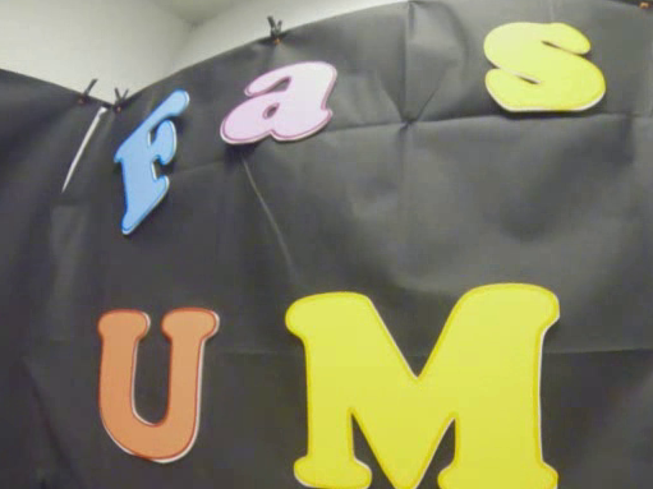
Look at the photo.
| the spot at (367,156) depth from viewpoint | 599 mm. |
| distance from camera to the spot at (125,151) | 927 mm. |
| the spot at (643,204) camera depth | 406 mm. |
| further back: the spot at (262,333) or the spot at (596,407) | The spot at (262,333). |
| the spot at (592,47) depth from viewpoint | 517 mm. |
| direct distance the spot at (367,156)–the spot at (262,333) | 328 mm. |
